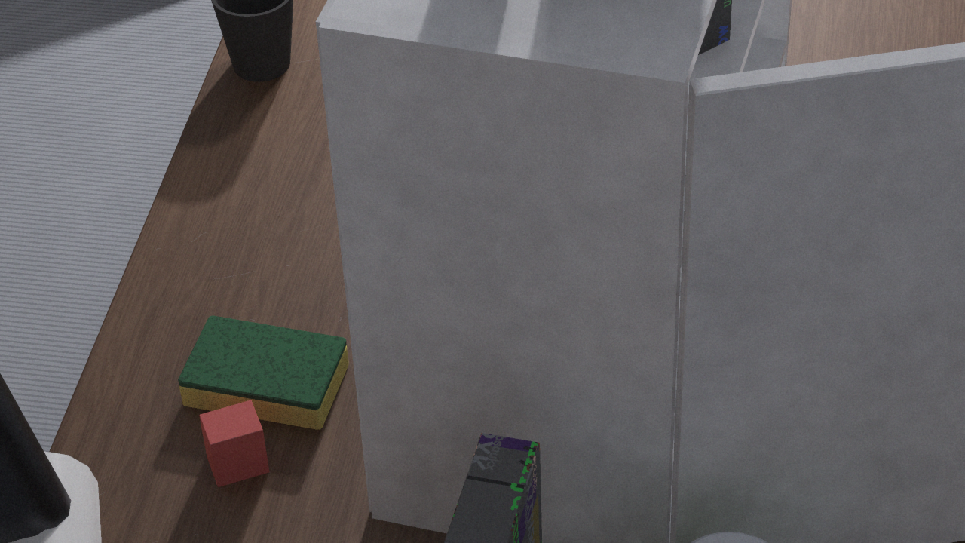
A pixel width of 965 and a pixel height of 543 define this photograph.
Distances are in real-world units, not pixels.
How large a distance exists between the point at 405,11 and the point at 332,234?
1.673 ft

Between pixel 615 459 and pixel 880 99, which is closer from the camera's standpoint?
pixel 880 99

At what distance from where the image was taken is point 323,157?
1745 mm

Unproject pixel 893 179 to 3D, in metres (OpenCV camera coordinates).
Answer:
(0.228, -0.051, 1.195)

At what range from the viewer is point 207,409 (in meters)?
1.55

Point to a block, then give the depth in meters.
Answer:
(234,443), 1.474 meters

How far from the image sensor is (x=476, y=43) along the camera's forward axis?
1.17 metres

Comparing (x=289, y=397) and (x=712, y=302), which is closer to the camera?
(x=712, y=302)

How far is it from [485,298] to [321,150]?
0.49 meters

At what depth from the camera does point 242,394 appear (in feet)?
5.00

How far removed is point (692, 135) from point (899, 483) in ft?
1.15

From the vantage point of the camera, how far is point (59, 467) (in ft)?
4.37

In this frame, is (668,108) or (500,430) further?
(500,430)

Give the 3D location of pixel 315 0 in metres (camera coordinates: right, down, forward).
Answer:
(-0.147, -0.239, 1.897)

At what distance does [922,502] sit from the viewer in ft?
4.60

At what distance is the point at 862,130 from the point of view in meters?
1.17

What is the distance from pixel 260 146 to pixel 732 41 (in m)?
0.51

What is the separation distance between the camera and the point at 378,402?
1386 mm
